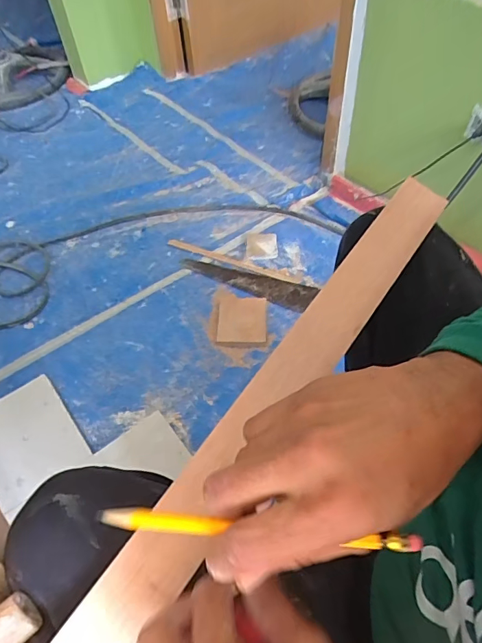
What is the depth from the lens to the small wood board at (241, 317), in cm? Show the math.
Edge pixels: (217, 320), (266, 320)
Real span across the view ≈ 11.4 cm
Span in the image = 266 − 217 = 49 px
Focal length ≈ 450 px
Depth = focal length × real span ÷ span in the image = 450 × 11.4 ÷ 49 = 104.7 cm
